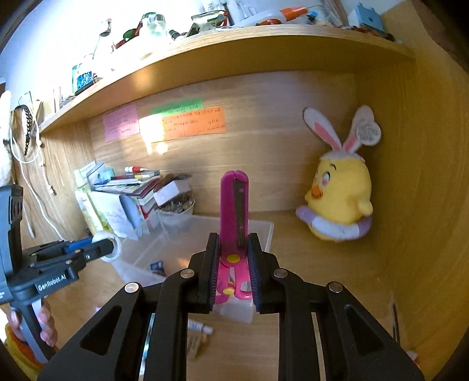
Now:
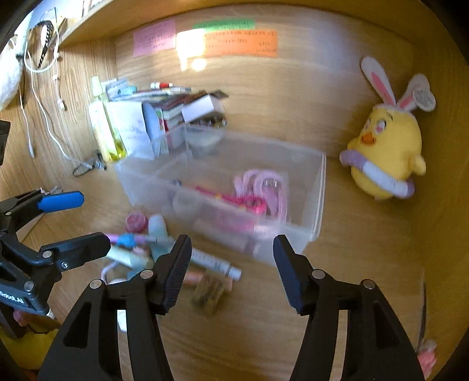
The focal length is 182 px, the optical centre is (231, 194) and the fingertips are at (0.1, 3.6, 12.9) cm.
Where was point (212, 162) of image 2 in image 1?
[186, 239]
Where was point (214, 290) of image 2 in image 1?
[193, 343]
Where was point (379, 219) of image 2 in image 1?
[341, 260]
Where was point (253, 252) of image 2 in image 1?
[220, 313]
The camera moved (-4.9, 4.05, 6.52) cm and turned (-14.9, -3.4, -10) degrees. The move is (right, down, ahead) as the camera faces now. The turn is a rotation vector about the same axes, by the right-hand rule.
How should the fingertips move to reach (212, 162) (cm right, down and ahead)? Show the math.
Same point in image 1: (186, 239)
Lens distortion: too large to triangulate
Estimated depth: about 33.5 cm
Right of the camera = (x - centre x) * depth / focal length = (212 - 231) * 33.5 / 182 = -3.5 cm
Down from the camera = (y - centre y) * depth / focal length = (162 - 194) * 33.5 / 182 = -5.9 cm
From the fingertips = (right, down, depth) - fingertips = (-3.5, -5.9, 33.5) - (0.1, 3.6, 12.9) = (-3.6, -9.5, 20.6) cm
Would the fingertips close on that exact spot? no
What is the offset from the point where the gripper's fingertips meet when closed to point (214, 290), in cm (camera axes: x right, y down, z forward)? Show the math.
Same point in image 1: (193, 343)
Lens distortion: too large to triangulate
Estimated depth: about 14.9 cm
Right of the camera: about -1.5 cm
Down from the camera: about 8.8 cm
From the fingertips = (right, down, depth) - fingertips = (-1.5, 8.8, 14.9) - (0.1, 3.6, 12.9) = (-1.6, 5.2, 2.0) cm
Would the fingertips close on that exact spot? no
